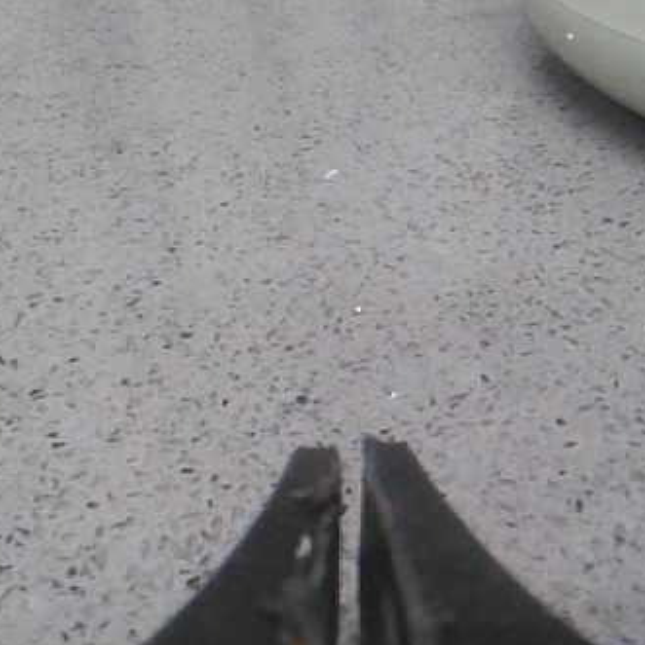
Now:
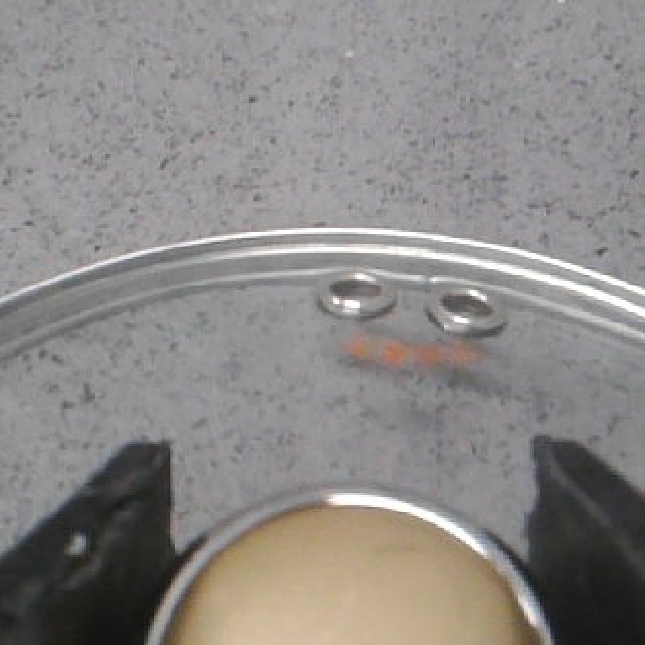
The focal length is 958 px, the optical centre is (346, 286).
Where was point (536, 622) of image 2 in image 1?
moved
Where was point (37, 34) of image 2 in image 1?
out of view
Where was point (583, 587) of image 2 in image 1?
on the gripper
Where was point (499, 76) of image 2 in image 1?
[75, 16]
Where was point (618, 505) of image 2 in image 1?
on the gripper
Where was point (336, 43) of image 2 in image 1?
out of view
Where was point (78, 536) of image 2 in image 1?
on the gripper
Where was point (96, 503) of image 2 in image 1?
on the gripper
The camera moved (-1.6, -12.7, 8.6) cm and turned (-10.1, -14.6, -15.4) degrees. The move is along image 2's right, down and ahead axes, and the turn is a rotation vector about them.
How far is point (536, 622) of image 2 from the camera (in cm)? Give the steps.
Same point in image 1: it moved, so can't triangulate
Estimated depth ≈ 10.2 cm
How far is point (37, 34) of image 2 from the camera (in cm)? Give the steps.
Same point in image 1: out of view, so can't triangulate
Estimated depth ≈ 30.1 cm
